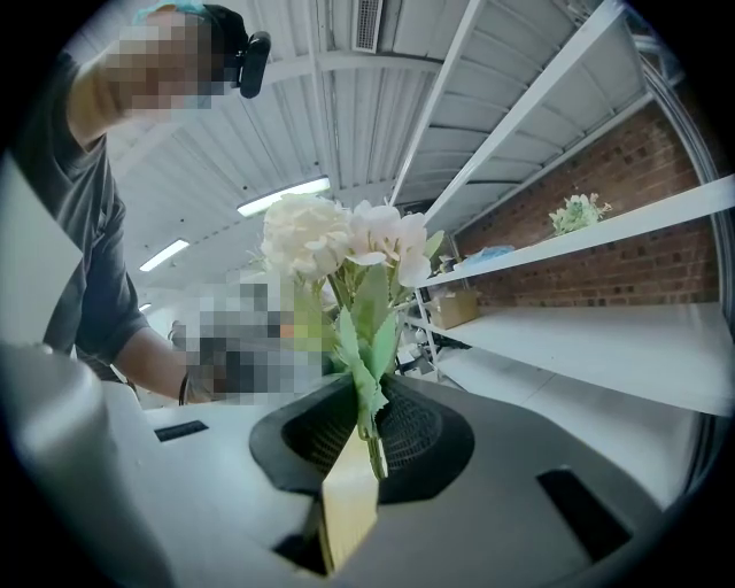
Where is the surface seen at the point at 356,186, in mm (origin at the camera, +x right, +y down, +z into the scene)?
(-198, -1774, 2653)

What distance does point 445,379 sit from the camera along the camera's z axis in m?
1.537

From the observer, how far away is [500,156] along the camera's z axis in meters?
0.535

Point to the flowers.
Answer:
(334, 244)

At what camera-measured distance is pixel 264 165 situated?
1635 millimetres

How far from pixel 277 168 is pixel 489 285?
8.905 feet

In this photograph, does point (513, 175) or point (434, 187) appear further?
point (434, 187)

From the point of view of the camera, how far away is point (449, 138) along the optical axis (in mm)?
837

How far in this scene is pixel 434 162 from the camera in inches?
42.38

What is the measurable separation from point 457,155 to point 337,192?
212.8 centimetres

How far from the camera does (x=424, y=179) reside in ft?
4.229

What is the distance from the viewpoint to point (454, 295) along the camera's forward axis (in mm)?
1217

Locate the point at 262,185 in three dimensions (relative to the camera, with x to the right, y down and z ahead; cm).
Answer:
(-143.9, -145.5, 193.5)

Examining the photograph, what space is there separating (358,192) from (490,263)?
2815 mm

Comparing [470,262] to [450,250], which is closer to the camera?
[470,262]

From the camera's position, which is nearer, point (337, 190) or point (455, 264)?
point (455, 264)

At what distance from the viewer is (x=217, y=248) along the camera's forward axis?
293.2 centimetres

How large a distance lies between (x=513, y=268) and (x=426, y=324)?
896 mm
